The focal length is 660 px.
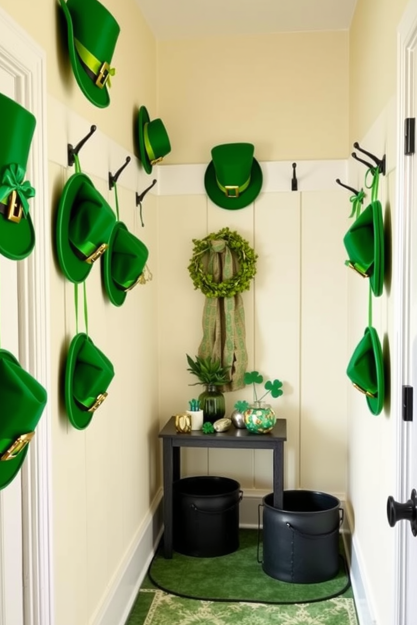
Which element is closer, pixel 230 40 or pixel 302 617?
pixel 302 617

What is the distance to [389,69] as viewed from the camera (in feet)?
6.18

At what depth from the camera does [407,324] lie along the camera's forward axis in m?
1.63

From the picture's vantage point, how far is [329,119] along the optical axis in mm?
3136

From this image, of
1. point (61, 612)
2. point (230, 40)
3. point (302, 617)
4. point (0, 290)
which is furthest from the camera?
point (230, 40)

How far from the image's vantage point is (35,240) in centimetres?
159

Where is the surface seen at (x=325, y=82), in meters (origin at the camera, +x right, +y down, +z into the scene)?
(0.55, -1.09, 3.13)

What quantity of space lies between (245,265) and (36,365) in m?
1.63

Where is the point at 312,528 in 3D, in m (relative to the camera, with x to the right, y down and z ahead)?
(0.43, 0.89, 2.74)

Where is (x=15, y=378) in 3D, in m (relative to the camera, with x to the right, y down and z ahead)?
(-0.39, 0.13, 1.33)

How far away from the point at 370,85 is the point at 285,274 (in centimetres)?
108

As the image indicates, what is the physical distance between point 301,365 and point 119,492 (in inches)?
45.6

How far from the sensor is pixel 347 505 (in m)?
3.14

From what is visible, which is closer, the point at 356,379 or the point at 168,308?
the point at 356,379

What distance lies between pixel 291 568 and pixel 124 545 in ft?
2.36

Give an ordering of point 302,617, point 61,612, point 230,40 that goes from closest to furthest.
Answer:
1. point 61,612
2. point 302,617
3. point 230,40

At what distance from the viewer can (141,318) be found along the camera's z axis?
288 centimetres

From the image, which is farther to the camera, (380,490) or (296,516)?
(296,516)

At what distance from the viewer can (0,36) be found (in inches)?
55.3

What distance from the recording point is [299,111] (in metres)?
3.15

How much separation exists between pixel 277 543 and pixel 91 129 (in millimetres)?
1825

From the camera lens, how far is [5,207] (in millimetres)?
1263

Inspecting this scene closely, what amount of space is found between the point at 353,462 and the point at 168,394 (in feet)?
3.11
